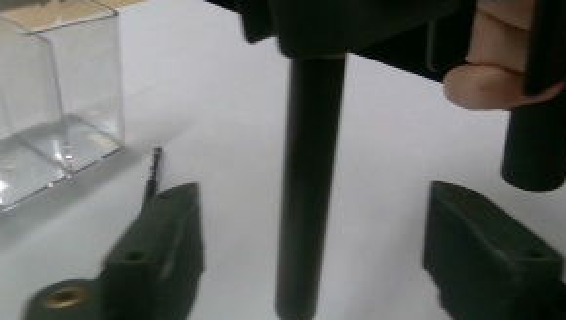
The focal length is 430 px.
Q: Find the distance between the point at (192, 196) and the camera.
A: roughly 9.5 cm
Q: Depth estimate for the point at (276, 139), please.
A: roughly 30.9 cm
Q: How far off is the point at (383, 168) from whoever took this picture?
A: roughly 30.2 cm
Q: So which is further, the point at (547, 200) or the point at (383, 305)?
A: the point at (547, 200)
Q: Estimate depth: the point at (106, 22).
A: roughly 21.6 cm
